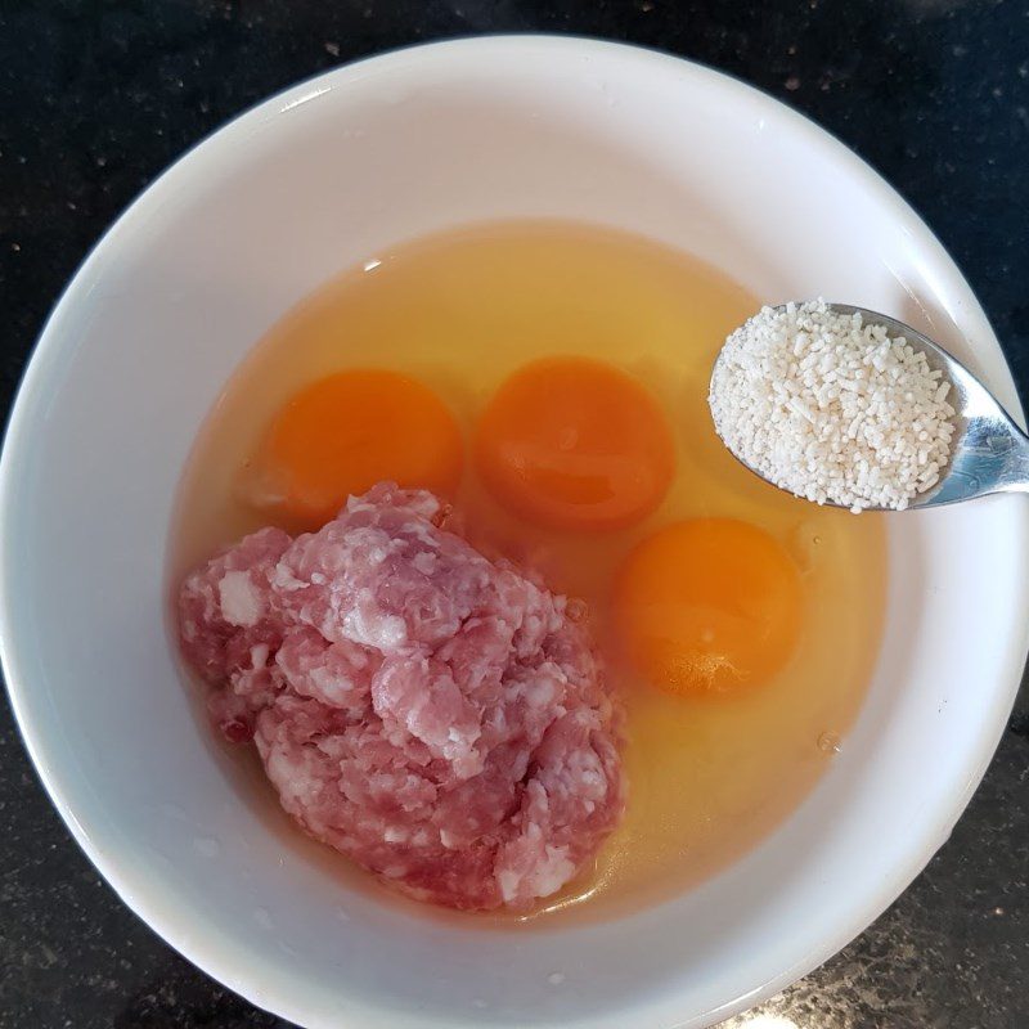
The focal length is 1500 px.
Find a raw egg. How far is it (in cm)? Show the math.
Pixel: (356, 444)
Opposite edges: (259, 470), (452, 418)
Apparent size = √((452 - 259)² + (470 - 418)²) = 200 px
Physical size ≈ 3.9 cm
Distance = focal length · physical size / apparent size = 1500 · 3.9 / 200 = 29.2 cm
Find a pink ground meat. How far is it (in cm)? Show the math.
Pixel: (410, 700)
Opposite edges: (229, 549), (596, 850)
Apparent size = √((596 - 229)² + (850 - 549)²) = 475 px
Physical size ≈ 8.4 cm
Distance = focal length · physical size / apparent size = 1500 · 8.4 / 475 = 26.5 cm
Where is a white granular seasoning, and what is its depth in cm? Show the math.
Pixel: (832, 408)
Opposite edges: (719, 356), (946, 459)
Apparent size = √((946 - 719)² + (459 - 356)²) = 249 px
Physical size ≈ 4.3 cm
Distance = focal length · physical size / apparent size = 1500 · 4.3 / 249 = 25.9 cm
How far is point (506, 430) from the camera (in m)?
0.298
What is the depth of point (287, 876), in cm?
26.0
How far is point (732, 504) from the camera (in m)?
0.304
